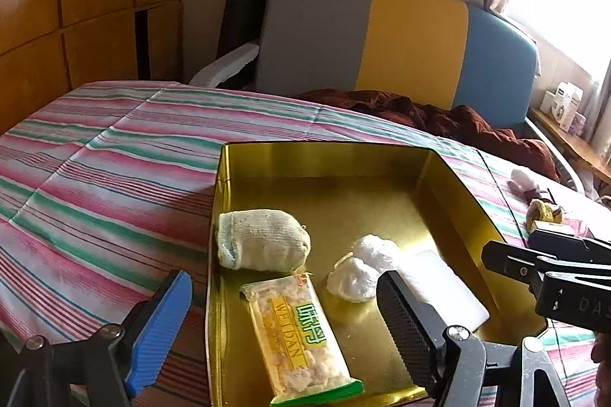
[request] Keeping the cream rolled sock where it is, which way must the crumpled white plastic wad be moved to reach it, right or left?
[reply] left
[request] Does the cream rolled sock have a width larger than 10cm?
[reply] no
